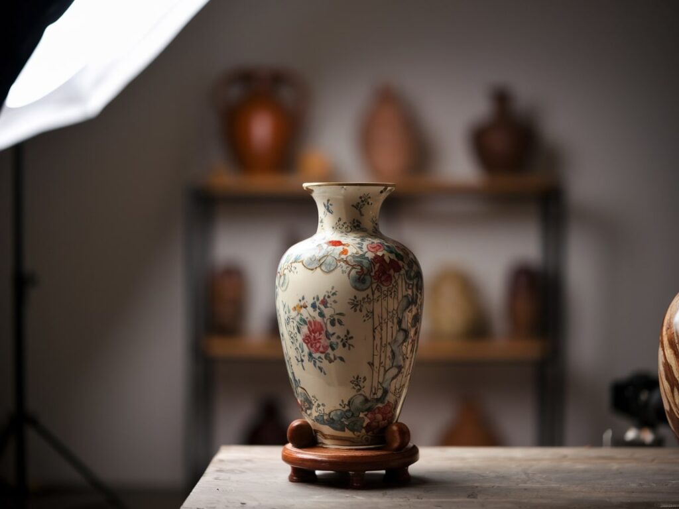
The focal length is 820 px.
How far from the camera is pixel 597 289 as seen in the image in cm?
311

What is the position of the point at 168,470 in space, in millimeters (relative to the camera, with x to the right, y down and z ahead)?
(-661, 835, 3164)

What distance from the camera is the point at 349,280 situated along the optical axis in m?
1.17

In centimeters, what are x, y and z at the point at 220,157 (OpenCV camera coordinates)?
(-46, -37, 316)

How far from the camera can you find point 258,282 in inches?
124

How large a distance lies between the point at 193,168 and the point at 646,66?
1767 millimetres

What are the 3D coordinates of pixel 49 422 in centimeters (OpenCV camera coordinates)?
(-112, 65, 316)

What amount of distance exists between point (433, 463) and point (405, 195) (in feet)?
6.12

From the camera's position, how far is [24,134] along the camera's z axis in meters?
2.20

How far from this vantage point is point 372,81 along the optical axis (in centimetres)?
313

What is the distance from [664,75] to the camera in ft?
10.2

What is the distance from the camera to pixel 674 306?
44.9 inches

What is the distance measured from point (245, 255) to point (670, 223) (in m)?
1.62

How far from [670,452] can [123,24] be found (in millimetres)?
1620

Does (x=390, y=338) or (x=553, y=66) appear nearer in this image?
(x=390, y=338)

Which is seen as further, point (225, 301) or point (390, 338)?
point (225, 301)

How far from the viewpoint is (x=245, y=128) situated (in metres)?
2.97

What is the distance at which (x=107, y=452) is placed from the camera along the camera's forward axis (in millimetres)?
3162

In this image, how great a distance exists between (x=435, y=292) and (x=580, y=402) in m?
0.71

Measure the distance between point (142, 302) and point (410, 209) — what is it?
3.59 ft

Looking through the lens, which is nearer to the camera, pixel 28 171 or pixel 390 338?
pixel 390 338
